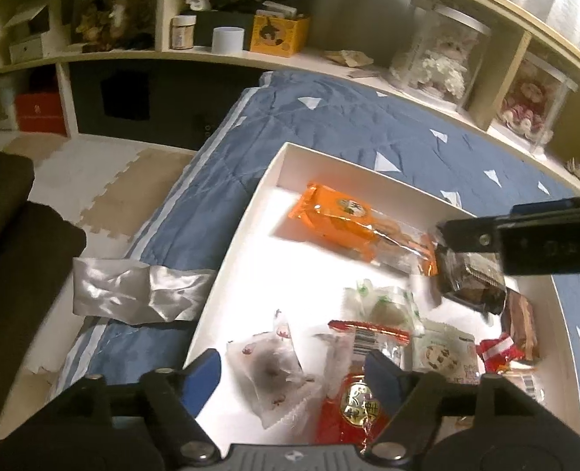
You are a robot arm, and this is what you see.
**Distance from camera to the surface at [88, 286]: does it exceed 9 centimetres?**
Yes

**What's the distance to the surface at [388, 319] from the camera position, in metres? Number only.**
0.219

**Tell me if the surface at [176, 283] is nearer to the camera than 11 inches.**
Yes

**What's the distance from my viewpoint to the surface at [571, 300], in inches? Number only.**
12.7

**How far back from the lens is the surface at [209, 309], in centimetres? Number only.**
16.7

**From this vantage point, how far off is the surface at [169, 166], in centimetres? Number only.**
71.5

